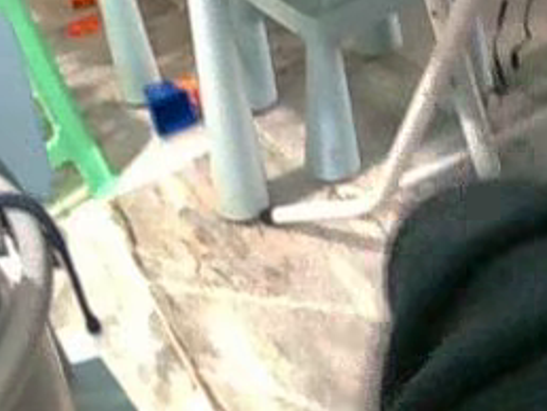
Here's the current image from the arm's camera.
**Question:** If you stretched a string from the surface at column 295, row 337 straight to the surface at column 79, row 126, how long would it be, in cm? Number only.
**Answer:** 50.2

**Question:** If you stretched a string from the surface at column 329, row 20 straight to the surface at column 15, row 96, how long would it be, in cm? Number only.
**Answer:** 64.6

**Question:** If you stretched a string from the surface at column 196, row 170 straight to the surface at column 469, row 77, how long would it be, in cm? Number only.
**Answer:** 62.7

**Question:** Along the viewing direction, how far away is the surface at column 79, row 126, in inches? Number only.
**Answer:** 53.1

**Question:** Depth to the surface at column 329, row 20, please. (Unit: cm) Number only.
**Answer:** 119.9

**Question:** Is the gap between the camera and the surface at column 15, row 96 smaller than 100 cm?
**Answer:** Yes.

